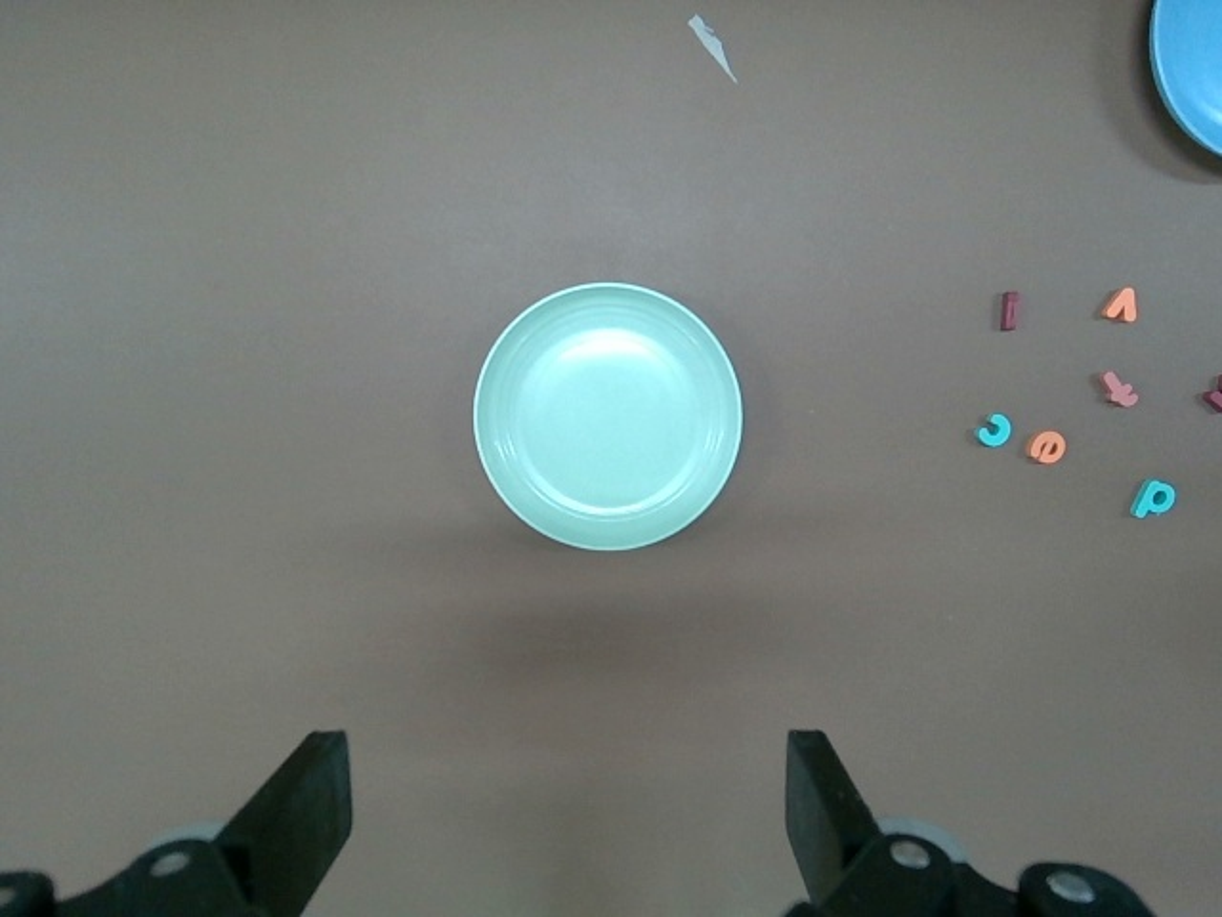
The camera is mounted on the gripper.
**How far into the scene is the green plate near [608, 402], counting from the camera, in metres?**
around 0.562 metres

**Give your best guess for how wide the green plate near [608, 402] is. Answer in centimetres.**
around 19.7 centimetres

